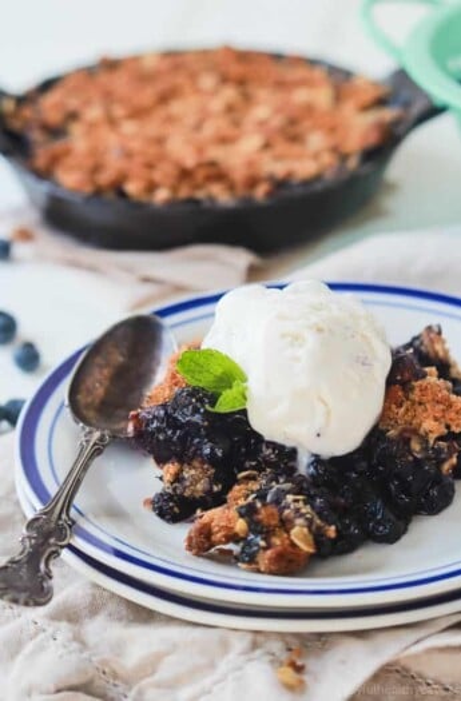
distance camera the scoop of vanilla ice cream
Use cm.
66.9

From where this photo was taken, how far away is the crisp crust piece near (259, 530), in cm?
64.0

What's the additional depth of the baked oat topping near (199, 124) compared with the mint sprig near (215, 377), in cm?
31.0

